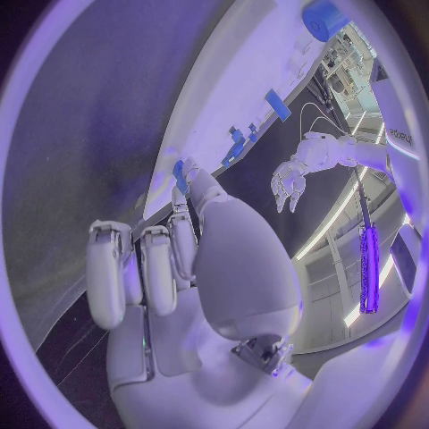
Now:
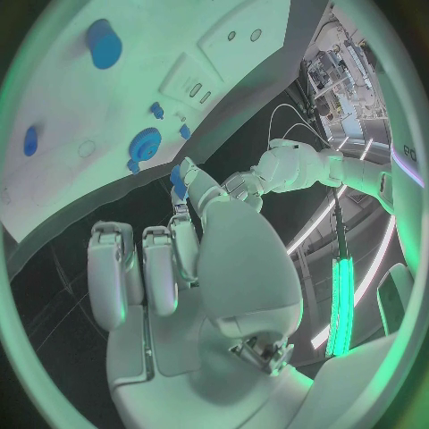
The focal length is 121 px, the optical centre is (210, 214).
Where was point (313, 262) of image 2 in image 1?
[342, 246]
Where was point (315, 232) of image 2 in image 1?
[342, 215]
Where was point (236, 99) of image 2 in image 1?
hidden
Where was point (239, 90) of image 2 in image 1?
hidden
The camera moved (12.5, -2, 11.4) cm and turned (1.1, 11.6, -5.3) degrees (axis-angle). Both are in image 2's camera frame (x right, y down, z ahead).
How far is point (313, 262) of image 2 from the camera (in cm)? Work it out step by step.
Same point in image 1: (342, 246)
Lens distortion: too large to triangulate
Depth ≈ 211.1 cm
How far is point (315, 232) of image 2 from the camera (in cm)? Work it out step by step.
Same point in image 1: (342, 215)
Lens distortion: too large to triangulate
Depth ≈ 262.7 cm
